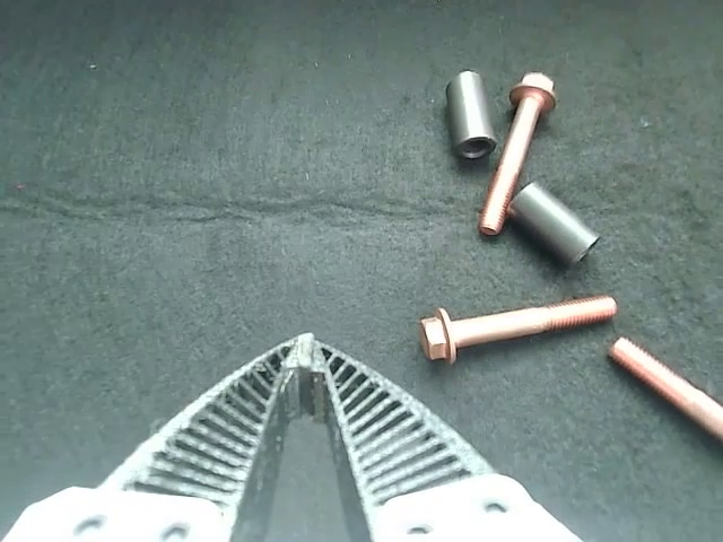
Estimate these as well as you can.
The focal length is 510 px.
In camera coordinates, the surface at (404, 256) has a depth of 21.0 centimetres.
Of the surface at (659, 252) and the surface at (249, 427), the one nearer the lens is the surface at (249, 427).
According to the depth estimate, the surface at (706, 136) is 21.7 centimetres from the camera.
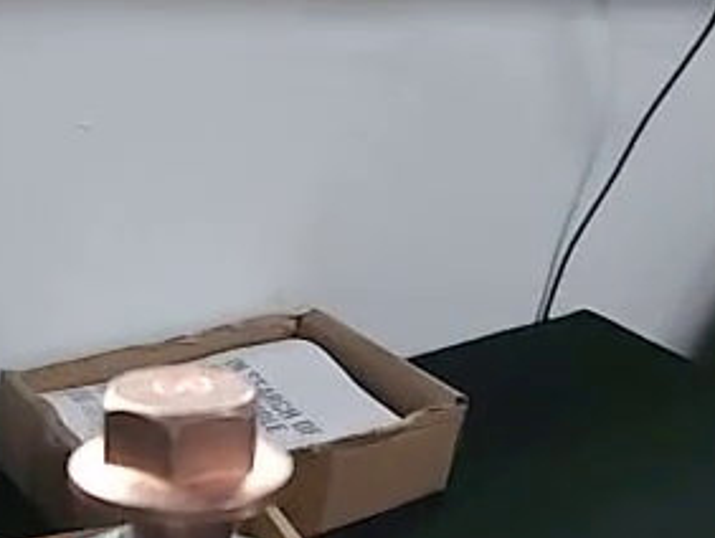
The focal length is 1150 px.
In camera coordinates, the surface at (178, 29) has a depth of 52.3 centimetres.
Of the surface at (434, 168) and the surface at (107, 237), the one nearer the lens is the surface at (107, 237).
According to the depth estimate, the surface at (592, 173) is 78.3 centimetres from the camera.
